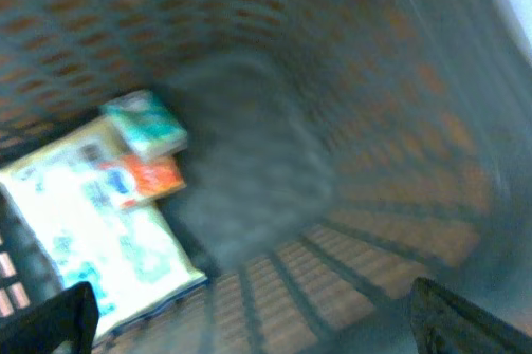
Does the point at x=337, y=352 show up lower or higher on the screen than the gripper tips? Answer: Lower
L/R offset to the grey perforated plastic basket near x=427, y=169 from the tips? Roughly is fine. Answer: 12 centimeters to the right
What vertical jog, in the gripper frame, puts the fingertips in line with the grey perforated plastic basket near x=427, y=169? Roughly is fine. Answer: 3 centimeters down
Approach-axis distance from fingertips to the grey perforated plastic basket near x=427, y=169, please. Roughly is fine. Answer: Approximately 15 centimeters
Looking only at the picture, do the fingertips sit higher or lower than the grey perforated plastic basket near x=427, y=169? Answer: Lower
